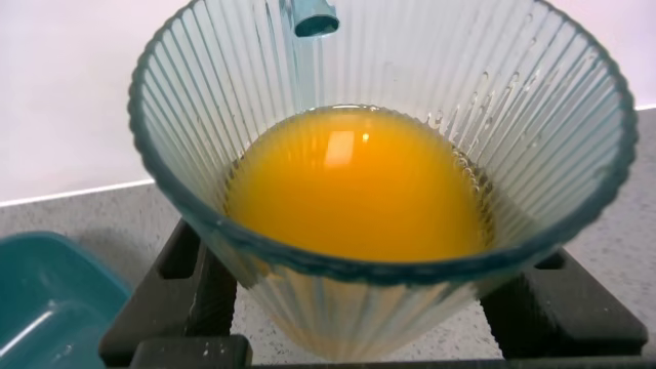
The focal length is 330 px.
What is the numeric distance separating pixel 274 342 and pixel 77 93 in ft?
0.924

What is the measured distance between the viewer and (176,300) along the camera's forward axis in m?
0.067

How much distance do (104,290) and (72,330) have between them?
7.1 centimetres

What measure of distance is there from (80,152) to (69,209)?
0.086 metres

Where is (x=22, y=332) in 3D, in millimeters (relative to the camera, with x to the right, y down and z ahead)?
(-270, 135, 296)

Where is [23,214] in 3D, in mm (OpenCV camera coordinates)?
(-353, 37, 387)

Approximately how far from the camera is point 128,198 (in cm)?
39.1

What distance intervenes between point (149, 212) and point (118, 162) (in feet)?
0.215

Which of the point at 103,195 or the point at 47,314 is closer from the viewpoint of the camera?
the point at 47,314

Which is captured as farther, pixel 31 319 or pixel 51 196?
pixel 51 196

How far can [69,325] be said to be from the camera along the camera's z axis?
30.0 cm

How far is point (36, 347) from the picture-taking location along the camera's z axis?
0.291 meters

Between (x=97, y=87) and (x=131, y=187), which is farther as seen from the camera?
(x=131, y=187)

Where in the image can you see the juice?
(354,185)

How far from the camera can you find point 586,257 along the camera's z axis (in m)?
0.306

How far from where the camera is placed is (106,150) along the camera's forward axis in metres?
0.353

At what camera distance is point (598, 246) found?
31.1 cm

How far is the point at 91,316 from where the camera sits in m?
0.302
